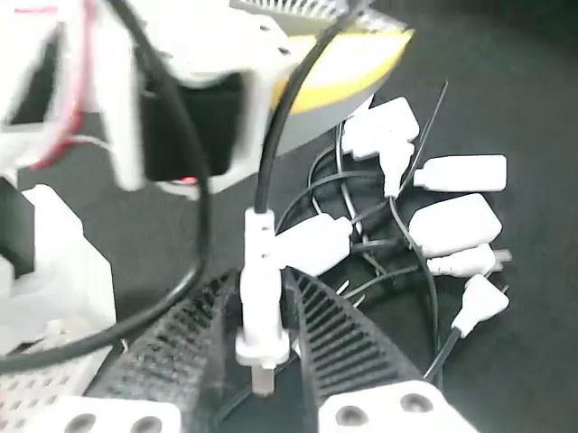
1. Would you mind estimating how wide the socket seen at column 453, row 225 is, in mm?
34
2. The white plug seen at column 263, row 311 or the socket seen at column 453, row 225, which one's closer?
white plug
3. Longest visible extent of the socket seen at column 453, row 225, in mm?
54
